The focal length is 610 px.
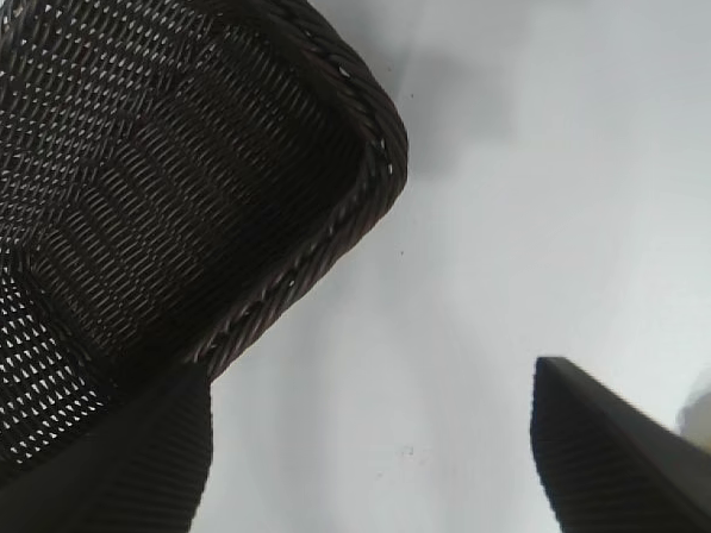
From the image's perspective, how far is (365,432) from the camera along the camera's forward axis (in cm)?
34.7

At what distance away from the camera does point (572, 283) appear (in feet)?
1.05

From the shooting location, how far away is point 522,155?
326mm

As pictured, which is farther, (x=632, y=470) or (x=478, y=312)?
(x=478, y=312)

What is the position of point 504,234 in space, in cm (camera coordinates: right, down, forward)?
(8.0, -1.7, 32.9)

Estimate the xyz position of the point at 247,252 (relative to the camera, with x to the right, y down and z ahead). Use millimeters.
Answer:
(-64, -8, 361)

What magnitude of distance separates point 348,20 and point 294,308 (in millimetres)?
170

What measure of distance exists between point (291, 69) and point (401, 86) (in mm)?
65

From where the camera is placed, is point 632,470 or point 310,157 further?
point 310,157

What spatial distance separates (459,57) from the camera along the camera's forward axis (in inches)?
13.17

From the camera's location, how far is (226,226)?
364 mm

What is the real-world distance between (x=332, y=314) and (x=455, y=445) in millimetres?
98

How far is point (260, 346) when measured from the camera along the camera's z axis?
0.36 meters

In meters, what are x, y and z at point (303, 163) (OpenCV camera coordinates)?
(-0.030, -0.059, 0.350)

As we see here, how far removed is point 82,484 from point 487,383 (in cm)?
27.4

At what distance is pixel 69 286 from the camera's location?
388 mm

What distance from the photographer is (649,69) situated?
31.0 centimetres

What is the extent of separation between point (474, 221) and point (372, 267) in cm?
6.3

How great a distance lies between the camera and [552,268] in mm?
323

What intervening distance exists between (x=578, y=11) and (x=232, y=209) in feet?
0.72
